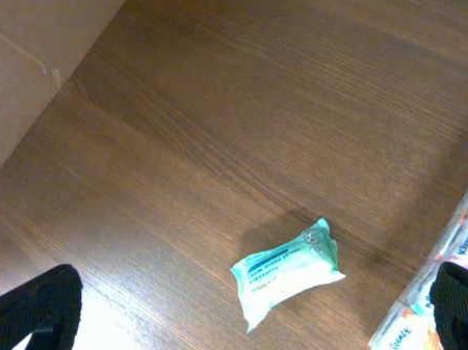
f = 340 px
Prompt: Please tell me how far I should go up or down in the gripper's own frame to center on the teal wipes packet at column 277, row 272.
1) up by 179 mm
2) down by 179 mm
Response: 2) down by 179 mm

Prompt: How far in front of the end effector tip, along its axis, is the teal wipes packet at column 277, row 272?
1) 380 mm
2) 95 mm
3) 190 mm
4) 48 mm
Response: 3) 190 mm

